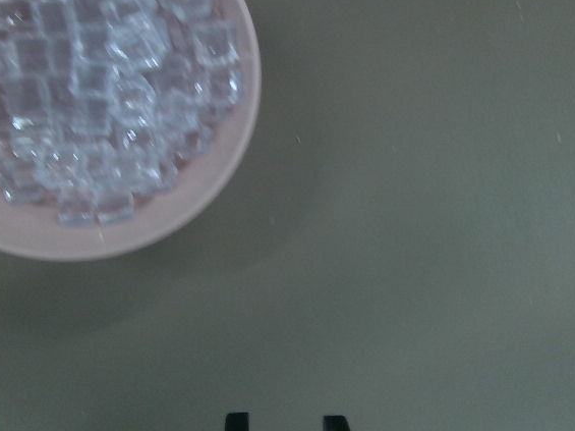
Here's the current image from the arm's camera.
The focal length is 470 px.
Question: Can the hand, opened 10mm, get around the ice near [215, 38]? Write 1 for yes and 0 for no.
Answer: 0

